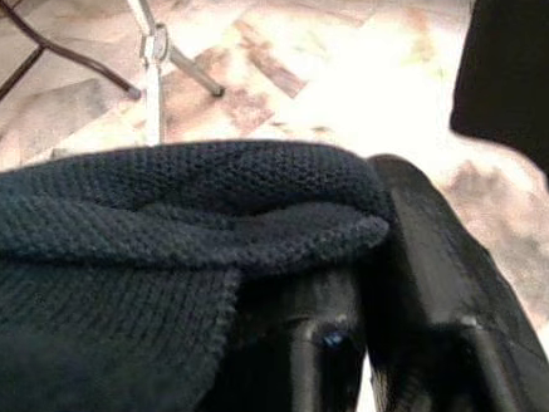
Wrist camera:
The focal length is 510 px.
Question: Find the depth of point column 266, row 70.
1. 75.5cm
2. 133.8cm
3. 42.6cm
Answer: 2

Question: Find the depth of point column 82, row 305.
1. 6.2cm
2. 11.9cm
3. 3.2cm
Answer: 1

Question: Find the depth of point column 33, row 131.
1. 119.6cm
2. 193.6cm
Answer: 1

